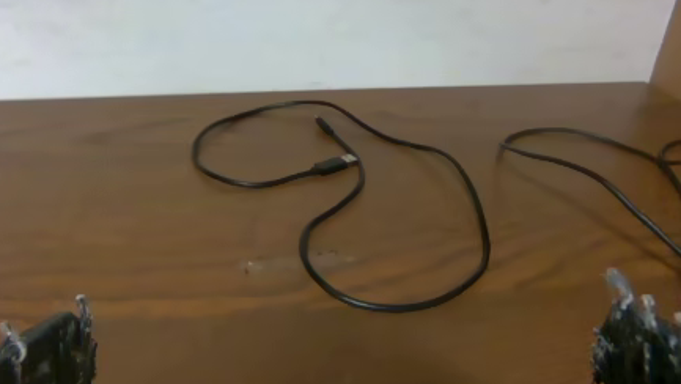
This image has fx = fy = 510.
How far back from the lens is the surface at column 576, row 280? 14 inches or so.
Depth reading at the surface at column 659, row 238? Depth: 16 inches.
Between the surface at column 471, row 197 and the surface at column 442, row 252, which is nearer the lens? The surface at column 442, row 252.
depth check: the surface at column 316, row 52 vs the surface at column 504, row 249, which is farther Probably the surface at column 316, row 52.
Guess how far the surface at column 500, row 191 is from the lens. Estimated at 18 inches.
